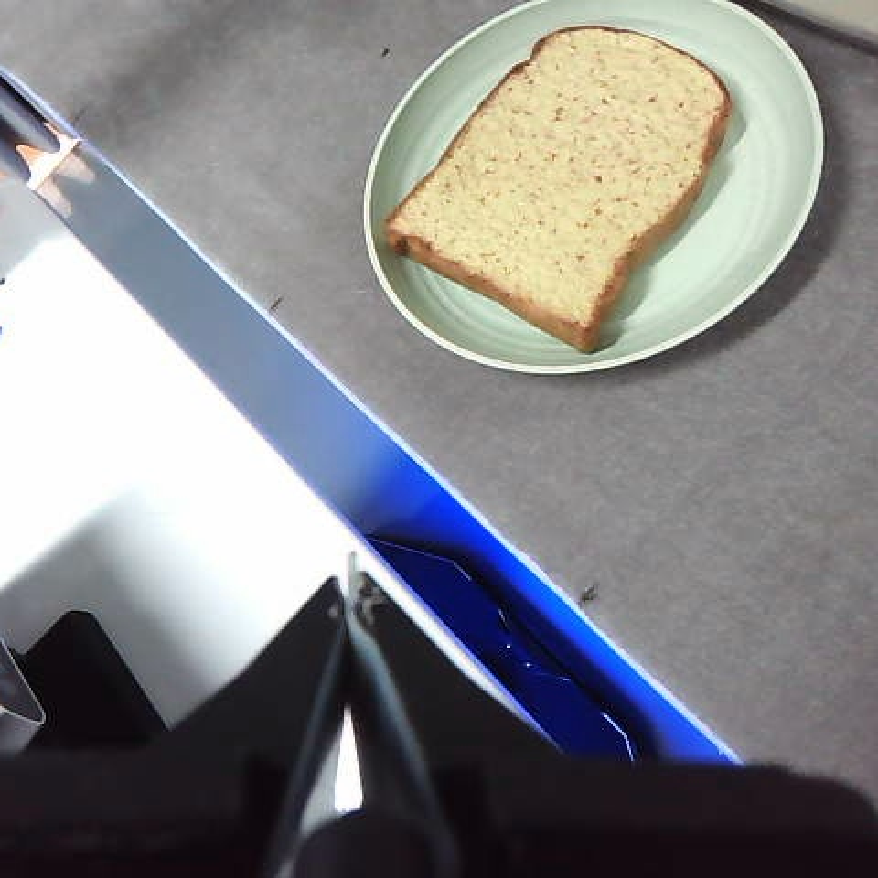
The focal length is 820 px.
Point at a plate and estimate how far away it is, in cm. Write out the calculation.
Position in the image: (776, 203)
Endpoints: (364, 187), (818, 187)
Apparent span = 818 − 364 = 454 px
True span ≈ 20.4 cm
Depth = focal length × true span / apparent span = 820 × 20.4 / 454 = 36.8 cm
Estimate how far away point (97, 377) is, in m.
0.463
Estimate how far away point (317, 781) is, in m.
0.098
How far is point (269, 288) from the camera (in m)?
0.444
